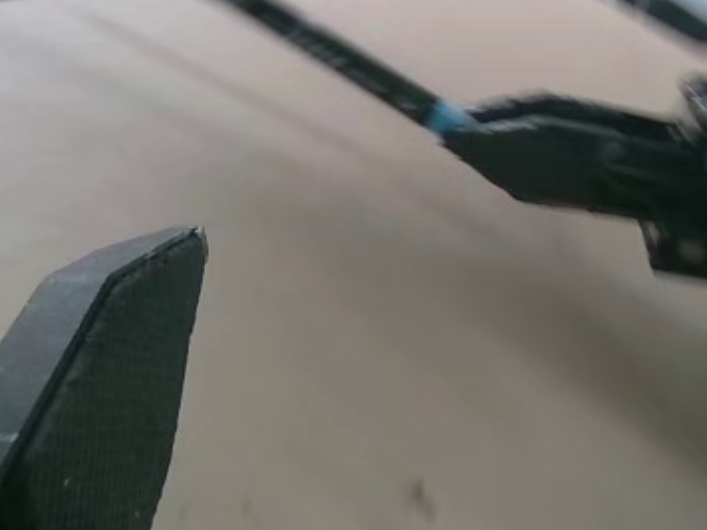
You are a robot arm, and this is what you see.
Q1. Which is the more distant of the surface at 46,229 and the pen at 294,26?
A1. pen at 294,26

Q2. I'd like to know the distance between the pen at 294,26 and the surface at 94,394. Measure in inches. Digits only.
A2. 9

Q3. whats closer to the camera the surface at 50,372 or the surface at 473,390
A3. surface at 50,372

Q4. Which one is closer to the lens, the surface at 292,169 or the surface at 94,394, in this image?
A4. surface at 94,394

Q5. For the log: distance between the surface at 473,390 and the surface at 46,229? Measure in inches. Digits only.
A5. 5

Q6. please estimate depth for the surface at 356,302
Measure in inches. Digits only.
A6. 9

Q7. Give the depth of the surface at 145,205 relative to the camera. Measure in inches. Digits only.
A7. 9

